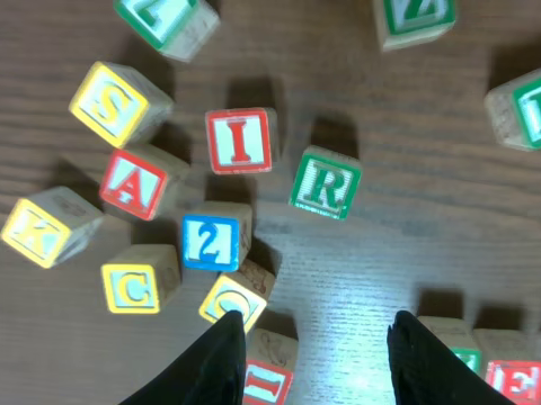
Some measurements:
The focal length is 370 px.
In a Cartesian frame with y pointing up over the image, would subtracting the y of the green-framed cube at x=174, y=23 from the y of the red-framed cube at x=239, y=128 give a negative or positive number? negative
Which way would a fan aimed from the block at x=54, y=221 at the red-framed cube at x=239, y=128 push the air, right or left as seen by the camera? right
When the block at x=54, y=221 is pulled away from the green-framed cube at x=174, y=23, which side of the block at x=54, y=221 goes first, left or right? left
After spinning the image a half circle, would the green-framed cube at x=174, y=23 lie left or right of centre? right
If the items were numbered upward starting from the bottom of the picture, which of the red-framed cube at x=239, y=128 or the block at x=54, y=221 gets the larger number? the red-framed cube
